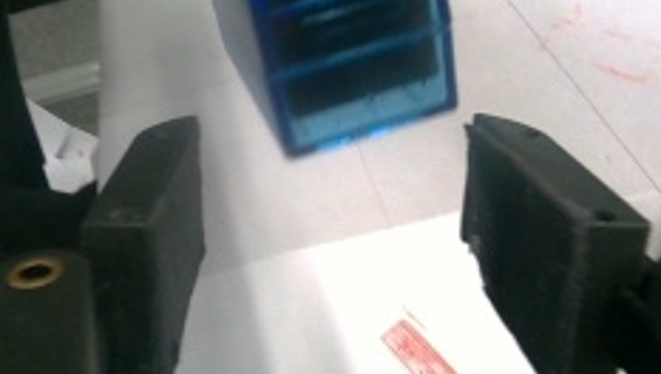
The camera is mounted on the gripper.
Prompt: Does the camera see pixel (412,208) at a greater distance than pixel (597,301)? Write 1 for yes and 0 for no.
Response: 1

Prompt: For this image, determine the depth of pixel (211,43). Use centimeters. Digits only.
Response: 29.3

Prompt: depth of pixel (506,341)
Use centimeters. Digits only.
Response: 19.5

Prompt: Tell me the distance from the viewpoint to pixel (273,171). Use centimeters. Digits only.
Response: 24.3

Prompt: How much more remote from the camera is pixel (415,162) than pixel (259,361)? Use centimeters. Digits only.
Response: 3.9

